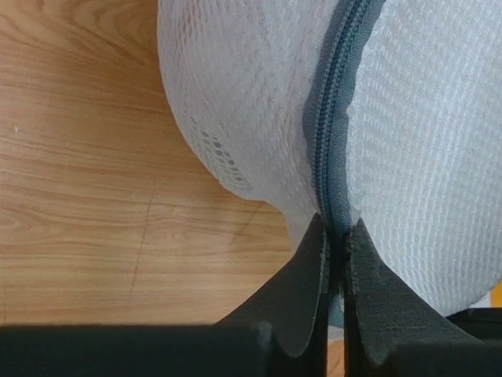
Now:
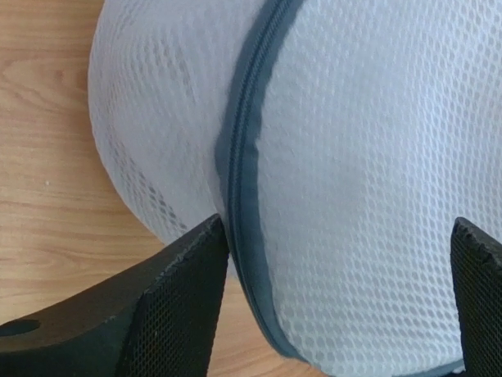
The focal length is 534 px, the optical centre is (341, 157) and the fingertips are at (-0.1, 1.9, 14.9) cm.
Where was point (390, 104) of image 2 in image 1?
[474, 61]
